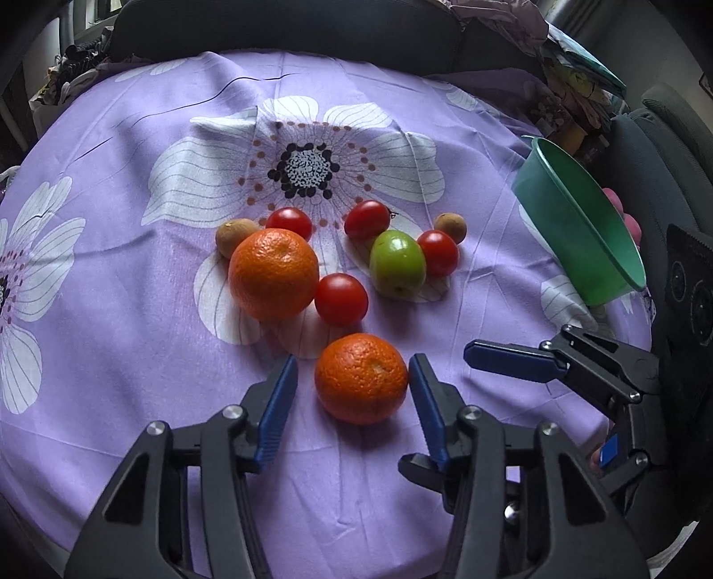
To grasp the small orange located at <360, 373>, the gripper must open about 40 mm.
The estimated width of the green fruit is 32 mm.
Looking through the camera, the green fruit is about 147 mm away.
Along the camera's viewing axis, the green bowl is 165 mm out.
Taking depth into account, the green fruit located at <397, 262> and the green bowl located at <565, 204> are 157 mm apart.
